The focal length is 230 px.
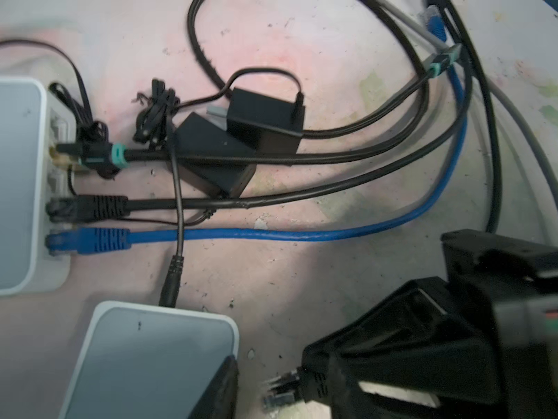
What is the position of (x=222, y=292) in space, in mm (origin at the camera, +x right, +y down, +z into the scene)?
(-35, 48, 141)

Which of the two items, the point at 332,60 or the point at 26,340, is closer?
the point at 26,340

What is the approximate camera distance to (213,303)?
5.42 inches

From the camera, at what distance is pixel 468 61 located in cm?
24.2

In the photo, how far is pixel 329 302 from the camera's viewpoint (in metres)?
0.15

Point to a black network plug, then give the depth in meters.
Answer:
(281, 392), 0.110 meters

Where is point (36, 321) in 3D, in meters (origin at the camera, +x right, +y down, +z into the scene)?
(-0.129, 0.055, 0.121)

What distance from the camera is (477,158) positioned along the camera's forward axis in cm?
22.4

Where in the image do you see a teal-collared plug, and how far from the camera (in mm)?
(99, 155), 129 mm

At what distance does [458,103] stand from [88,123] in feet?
1.05

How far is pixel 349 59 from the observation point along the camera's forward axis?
0.794ft

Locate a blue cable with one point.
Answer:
[316, 236]

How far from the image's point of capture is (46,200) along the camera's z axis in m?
0.12

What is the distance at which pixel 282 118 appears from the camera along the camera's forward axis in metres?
0.15

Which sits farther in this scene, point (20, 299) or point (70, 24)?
point (70, 24)

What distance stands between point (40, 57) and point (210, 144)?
15.2 centimetres

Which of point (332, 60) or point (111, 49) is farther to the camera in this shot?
point (332, 60)

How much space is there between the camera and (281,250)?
0.16m

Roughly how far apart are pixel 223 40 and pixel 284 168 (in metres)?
0.13

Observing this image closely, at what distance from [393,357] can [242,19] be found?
27.8 centimetres
